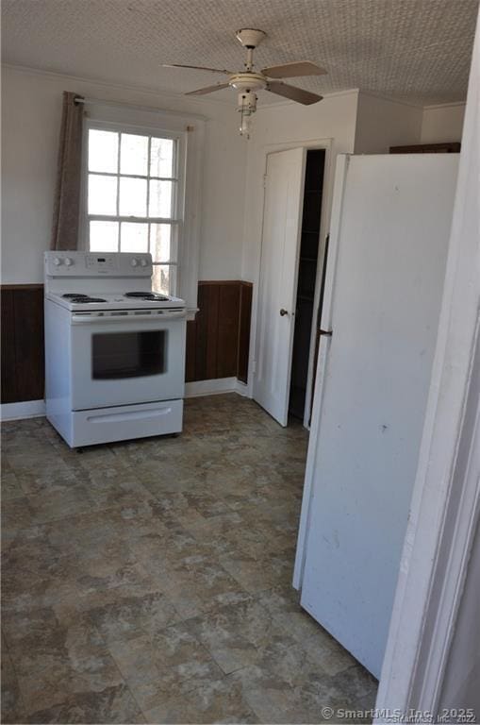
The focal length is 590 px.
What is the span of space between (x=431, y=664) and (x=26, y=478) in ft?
8.53

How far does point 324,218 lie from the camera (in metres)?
4.12

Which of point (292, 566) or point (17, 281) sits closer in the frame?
point (292, 566)

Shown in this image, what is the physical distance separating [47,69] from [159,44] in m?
1.11

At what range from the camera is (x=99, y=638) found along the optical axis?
2.14m

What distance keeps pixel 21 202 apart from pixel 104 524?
89.4 inches

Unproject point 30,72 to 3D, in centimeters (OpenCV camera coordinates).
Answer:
(-134, -186, 377)

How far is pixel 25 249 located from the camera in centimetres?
399

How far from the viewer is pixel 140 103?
420 cm

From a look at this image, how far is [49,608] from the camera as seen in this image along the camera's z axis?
2.28 metres

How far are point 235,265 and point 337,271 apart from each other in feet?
9.68

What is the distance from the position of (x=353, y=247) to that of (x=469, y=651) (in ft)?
4.10

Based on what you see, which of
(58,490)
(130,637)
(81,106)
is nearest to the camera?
(130,637)

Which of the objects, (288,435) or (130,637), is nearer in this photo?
(130,637)

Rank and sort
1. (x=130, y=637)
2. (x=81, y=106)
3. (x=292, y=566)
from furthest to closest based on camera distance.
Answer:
(x=81, y=106), (x=292, y=566), (x=130, y=637)

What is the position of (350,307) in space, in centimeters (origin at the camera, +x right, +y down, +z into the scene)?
(38, -19, 204)

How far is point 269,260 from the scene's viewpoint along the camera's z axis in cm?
454

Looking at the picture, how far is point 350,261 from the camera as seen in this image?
2020mm

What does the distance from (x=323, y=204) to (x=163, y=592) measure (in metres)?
2.83

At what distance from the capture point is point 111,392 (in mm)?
3740

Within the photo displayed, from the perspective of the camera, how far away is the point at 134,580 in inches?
98.2

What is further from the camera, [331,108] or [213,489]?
[331,108]

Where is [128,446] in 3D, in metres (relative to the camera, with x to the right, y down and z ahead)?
(-0.73, 0.56, 3.88)
